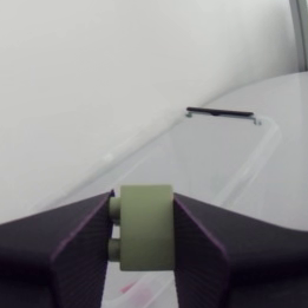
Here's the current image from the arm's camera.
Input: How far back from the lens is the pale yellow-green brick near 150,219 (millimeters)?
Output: 99 millimeters.
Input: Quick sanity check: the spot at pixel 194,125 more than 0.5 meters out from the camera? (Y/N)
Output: N.
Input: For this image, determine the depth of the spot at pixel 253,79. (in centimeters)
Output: 101.5 centimeters.
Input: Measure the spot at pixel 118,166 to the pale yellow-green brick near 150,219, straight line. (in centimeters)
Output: 57.1 centimeters.
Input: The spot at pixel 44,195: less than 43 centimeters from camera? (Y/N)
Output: N.
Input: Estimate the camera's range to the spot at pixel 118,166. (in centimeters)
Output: 66.3 centimeters.
